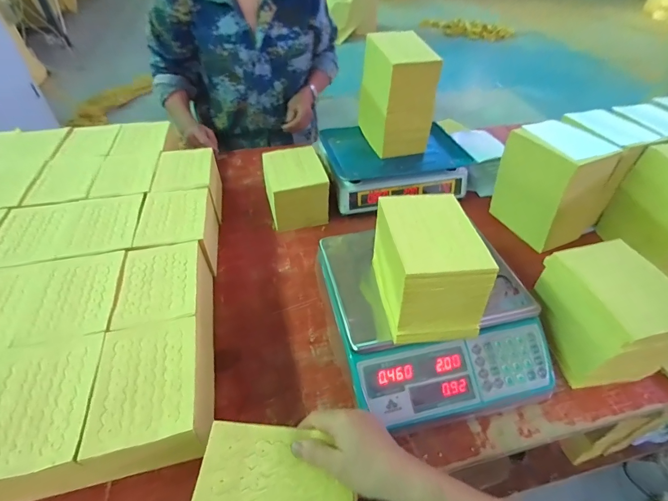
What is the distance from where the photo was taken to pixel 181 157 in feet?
2.572

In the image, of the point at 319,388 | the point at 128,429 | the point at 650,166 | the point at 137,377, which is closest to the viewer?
the point at 128,429

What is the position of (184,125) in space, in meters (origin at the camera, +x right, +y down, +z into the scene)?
(-0.440, -0.366, 1.036)

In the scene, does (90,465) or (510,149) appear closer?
(90,465)

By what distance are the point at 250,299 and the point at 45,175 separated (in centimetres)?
51.3

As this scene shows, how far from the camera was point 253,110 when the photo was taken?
104.3 centimetres

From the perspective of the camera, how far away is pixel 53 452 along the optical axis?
1.235 feet

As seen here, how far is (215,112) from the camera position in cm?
108.1

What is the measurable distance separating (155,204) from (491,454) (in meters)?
0.691

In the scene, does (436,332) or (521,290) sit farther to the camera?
(521,290)

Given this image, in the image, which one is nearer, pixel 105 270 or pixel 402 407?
pixel 402 407

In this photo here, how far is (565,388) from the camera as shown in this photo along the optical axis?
545mm

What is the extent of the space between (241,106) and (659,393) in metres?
1.118

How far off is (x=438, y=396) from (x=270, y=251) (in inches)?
16.71

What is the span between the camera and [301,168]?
0.763 metres

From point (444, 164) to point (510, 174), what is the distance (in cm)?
14.3

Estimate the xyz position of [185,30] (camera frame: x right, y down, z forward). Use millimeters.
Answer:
(-395, -587, 940)

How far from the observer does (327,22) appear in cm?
104.0

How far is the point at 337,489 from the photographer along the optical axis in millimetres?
361

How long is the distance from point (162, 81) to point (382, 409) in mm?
1055

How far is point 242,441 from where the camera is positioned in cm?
39.1

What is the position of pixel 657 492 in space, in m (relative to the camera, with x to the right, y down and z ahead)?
(1.071, 0.801, 1.168)

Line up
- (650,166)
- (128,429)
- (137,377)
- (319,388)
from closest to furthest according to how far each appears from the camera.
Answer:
(128,429) → (137,377) → (319,388) → (650,166)
